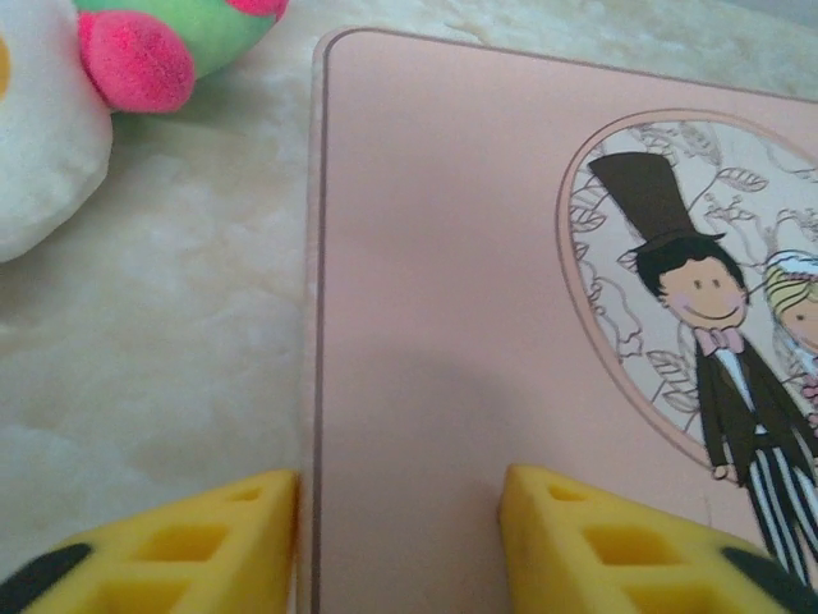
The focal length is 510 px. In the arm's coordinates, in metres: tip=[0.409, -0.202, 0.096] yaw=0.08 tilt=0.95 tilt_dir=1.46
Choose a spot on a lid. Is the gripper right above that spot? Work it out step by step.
Lid: pixel (447, 320)
Going straight down, the gripper lands at: (404, 494)
Gap right in the picture ≈ 0.007 m
Gap up in the picture ≈ 0.035 m
Picture right, in the arm's axes = (cos(yaw), sin(yaw)) = (cos(0.08), sin(0.08)) = (0.997, 0.080)
Picture up, in the arm's axes = (-sin(yaw), cos(yaw)) = (-0.080, 0.997)
Move = gap right × picture right + gap up × picture up = 0.007 × (0.997, 0.080) + 0.035 × (-0.080, 0.997) = (0.004, 0.035) m
Goal = tip + move = (0.409, -0.202) + (0.004, 0.035) = (0.413, -0.167) m
Length of the move = √(0.004² + 0.035²) = 0.035 m
Lined up (within 0.02 m)? 0.035 ≥ 0.02, so no
